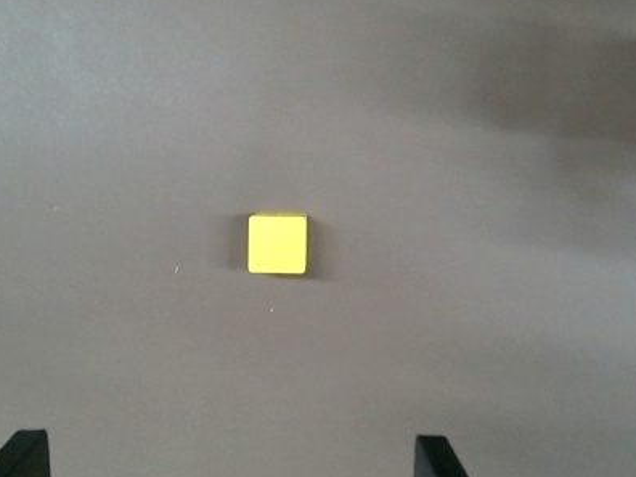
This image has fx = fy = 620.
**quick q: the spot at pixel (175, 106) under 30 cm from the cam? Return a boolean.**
false

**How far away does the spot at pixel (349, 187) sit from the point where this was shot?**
57.8 cm

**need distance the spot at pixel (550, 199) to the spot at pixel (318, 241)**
21.5 cm

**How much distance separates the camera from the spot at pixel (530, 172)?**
57.7 cm

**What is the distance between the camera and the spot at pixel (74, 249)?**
58.1 cm

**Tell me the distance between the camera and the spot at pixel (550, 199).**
58.0 cm

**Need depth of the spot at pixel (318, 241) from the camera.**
58.3 cm

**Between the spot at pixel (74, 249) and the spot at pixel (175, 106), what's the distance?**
16.8 cm

